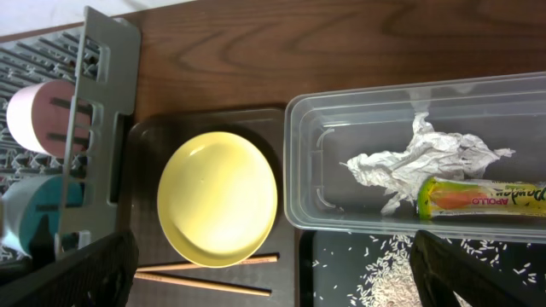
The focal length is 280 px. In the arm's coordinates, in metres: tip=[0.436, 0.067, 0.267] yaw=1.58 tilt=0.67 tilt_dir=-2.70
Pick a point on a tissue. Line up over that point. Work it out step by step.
Tissue: pixel (448, 156)
Going straight down, the gripper lands at: (330, 219)
Offset right in the image ≈ 0.120 m
Offset up in the image ≈ 0.066 m
Image right, in the arm's axes = (cos(yaw), sin(yaw)) = (cos(1.58), sin(1.58)) = (-0.009, 1.000)
Image up, in the arm's axes = (-sin(yaw), cos(yaw)) = (-1.000, -0.009)
Move = offset right × image right + offset up × image up = 0.120 × (-0.009, 1.000) + 0.066 × (-1.000, -0.009) = (-0.067, 0.119) m
Goal = tip + move = (0.436, 0.067) + (-0.067, 0.119) = (0.369, 0.186) m
Distance to move = √((-0.067)² + 0.119²) = 0.137 m
Lined up before moving (within 0.02 m)? 0.137 ≥ 0.02, so no
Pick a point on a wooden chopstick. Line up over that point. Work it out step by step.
Wooden chopstick: pixel (207, 285)
Going straight down, the gripper lands at: (330, 219)
Offset right in the image ≈ -0.182 m
Offset up in the image ≈ -0.101 m
Image right, in the arm's axes = (cos(yaw), sin(yaw)) = (cos(1.58), sin(1.58)) = (-0.009, 1.000)
Image up, in the arm's axes = (-sin(yaw), cos(yaw)) = (-1.000, -0.009)
Move = offset right × image right + offset up × image up = -0.182 × (-0.009, 1.000) + (-0.101) × (-1.000, -0.009) = (0.103, -0.181) m
Goal = tip + move = (0.436, 0.067) + (0.103, -0.181) = (0.539, -0.114) m
Distance to move = √(0.103² + (-0.181)²) = 0.208 m
Lined up before moving (within 0.02 m)? 0.208 ≥ 0.02, so no
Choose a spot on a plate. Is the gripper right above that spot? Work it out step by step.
Plate: pixel (217, 191)
Going straight down, the gripper lands at: (330, 219)
Offset right in the image ≈ -0.172 m
Offset up in the image ≈ 0.030 m
Image right, in the arm's axes = (cos(yaw), sin(yaw)) = (cos(1.58), sin(1.58)) = (-0.009, 1.000)
Image up, in the arm's axes = (-sin(yaw), cos(yaw)) = (-1.000, -0.009)
Move = offset right × image right + offset up × image up = -0.172 × (-0.009, 1.000) + 0.030 × (-1.000, -0.009) = (-0.028, -0.172) m
Goal = tip + move = (0.436, 0.067) + (-0.028, -0.172) = (0.408, -0.105) m
Distance to move = √((-0.028)² + (-0.172)²) = 0.174 m
Lined up (within 0.02 m)? 0.174 ≥ 0.02, so no
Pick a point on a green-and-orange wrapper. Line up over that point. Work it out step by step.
Green-and-orange wrapper: pixel (450, 197)
Going straight down, the gripper lands at: (330, 219)
Offset right in the image ≈ 0.117 m
Offset up in the image ≈ 0.022 m
Image right, in the arm's axes = (cos(yaw), sin(yaw)) = (cos(1.58), sin(1.58)) = (-0.009, 1.000)
Image up, in the arm's axes = (-sin(yaw), cos(yaw)) = (-1.000, -0.009)
Move = offset right × image right + offset up × image up = 0.117 × (-0.009, 1.000) + 0.022 × (-1.000, -0.009) = (-0.023, 0.117) m
Goal = tip + move = (0.436, 0.067) + (-0.023, 0.117) = (0.413, 0.184) m
Distance to move = √((-0.023)² + 0.117²) = 0.119 m
Lined up before moving (within 0.02 m)? 0.119 ≥ 0.02, so no
